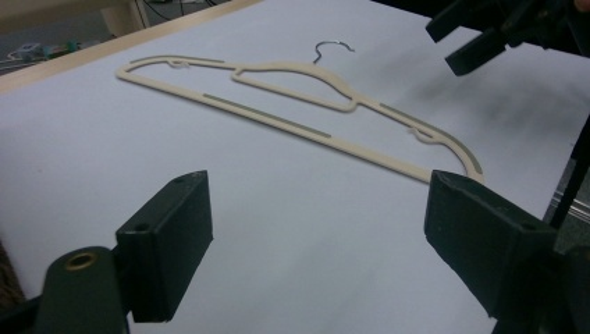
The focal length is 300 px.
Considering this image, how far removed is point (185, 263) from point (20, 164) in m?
0.29

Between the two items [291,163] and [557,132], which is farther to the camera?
[557,132]

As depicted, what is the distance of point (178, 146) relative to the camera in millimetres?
285

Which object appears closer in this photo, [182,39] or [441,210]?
[441,210]

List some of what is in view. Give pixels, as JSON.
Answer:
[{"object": "hanger", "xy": [278, 110]}]

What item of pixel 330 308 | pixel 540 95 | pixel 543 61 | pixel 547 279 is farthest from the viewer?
pixel 543 61

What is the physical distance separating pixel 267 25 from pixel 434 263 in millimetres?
414

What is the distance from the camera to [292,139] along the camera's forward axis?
292 millimetres

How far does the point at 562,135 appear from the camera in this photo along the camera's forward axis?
30.3cm

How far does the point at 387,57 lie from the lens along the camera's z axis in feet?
1.33

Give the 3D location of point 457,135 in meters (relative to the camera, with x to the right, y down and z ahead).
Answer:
(0.162, -0.031, 0.300)

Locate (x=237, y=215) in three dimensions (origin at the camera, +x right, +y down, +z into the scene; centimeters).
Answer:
(-4.5, 3.7, 23.3)

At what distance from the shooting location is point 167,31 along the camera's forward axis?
49.6 centimetres

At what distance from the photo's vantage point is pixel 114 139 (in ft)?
0.95

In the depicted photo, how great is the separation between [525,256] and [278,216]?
0.591 ft

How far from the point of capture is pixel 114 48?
1.501 ft

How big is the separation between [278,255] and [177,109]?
0.20 meters

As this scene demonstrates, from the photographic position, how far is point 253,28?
1.518 ft
